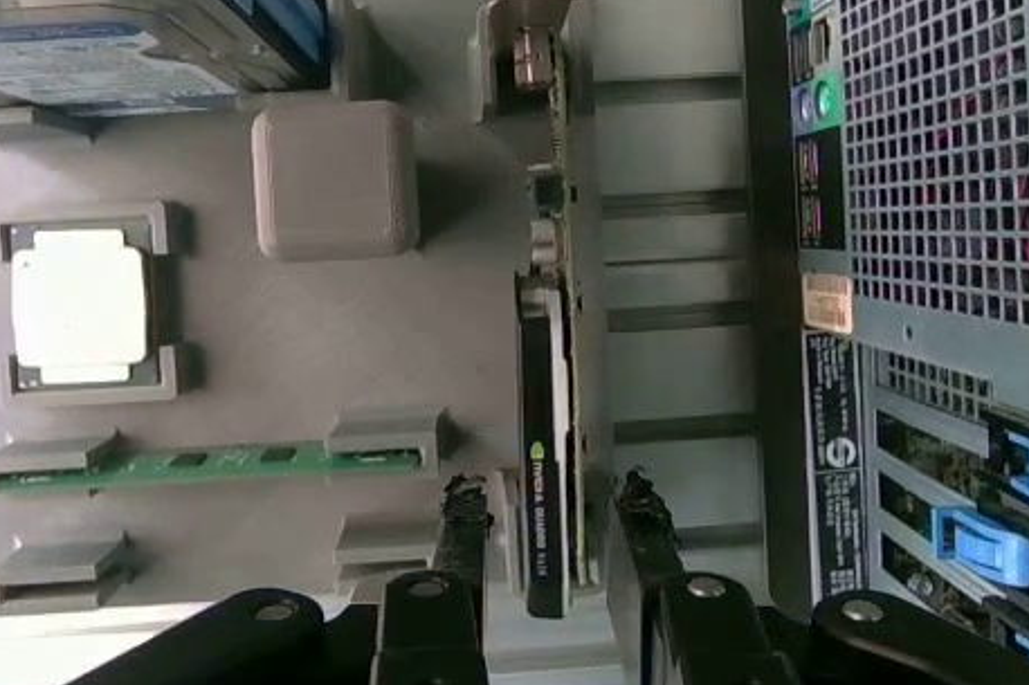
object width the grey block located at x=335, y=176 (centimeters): 3
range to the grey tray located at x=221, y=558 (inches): 12
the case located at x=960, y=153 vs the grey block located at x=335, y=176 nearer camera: grey block
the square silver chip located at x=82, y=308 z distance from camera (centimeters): 28
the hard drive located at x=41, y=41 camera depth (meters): 0.19
